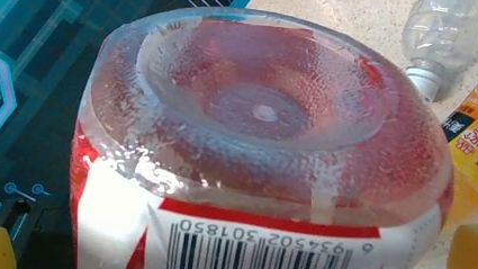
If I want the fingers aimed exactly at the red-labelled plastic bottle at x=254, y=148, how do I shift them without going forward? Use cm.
0.4 cm to the right, then 3.4 cm up
